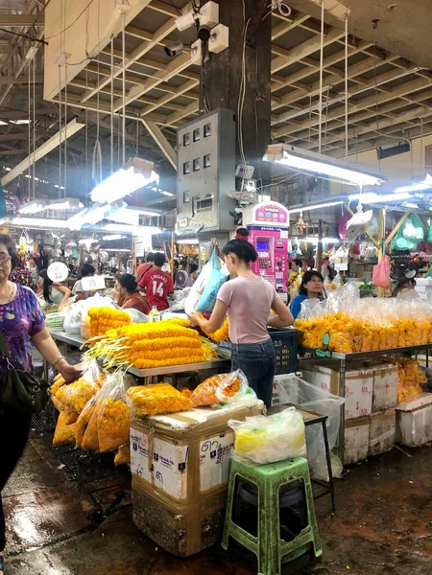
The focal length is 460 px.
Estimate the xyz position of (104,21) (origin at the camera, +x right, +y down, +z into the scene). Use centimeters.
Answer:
(-148, -352, 609)

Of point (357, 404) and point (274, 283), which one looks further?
point (274, 283)

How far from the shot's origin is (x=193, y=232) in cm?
558

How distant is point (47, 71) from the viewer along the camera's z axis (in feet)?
25.3

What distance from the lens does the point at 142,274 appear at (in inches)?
289

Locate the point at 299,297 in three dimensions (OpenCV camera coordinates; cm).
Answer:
(98, 12, 542)

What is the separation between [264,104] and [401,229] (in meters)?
4.06

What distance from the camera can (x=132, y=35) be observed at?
21.1 feet

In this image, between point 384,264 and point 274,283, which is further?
point 384,264

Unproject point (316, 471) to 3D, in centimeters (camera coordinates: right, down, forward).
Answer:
(82, 151, 376)

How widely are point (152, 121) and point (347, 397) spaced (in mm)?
7199

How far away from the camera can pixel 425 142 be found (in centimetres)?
994

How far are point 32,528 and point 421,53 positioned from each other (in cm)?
700

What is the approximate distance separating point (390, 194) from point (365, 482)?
4542 mm

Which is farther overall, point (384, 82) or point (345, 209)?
point (345, 209)

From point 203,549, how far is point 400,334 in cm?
282

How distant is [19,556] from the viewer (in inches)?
111

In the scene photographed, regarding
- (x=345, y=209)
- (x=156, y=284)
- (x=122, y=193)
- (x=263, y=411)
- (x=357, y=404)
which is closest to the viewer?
(x=263, y=411)

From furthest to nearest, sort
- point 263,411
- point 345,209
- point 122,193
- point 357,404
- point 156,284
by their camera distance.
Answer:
point 345,209 → point 156,284 → point 122,193 → point 357,404 → point 263,411

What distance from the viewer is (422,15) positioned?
17.7ft

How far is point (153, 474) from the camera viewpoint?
9.62 ft

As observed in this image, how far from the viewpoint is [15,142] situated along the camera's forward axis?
13.5m

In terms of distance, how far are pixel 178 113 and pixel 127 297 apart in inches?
202
